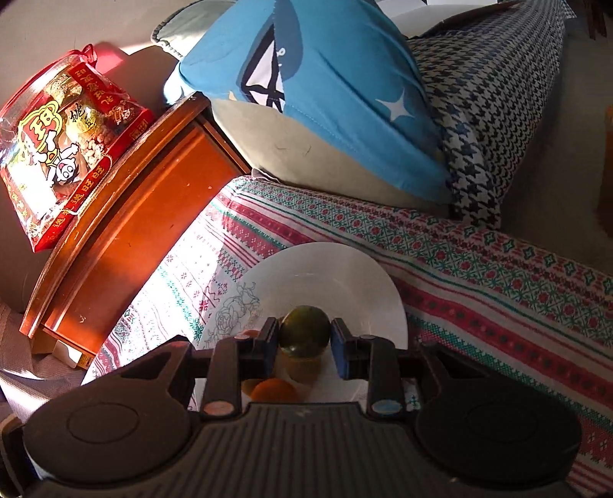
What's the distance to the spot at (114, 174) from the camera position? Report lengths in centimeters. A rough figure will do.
around 32 centimeters
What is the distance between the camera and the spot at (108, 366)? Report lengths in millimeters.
around 364 millimeters
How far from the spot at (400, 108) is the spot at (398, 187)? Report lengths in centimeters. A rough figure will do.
around 7 centimeters
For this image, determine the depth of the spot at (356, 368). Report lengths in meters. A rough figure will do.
around 0.09 meters
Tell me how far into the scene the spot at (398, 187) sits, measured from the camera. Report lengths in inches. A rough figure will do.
around 9 inches
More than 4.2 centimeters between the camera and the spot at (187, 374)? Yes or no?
yes
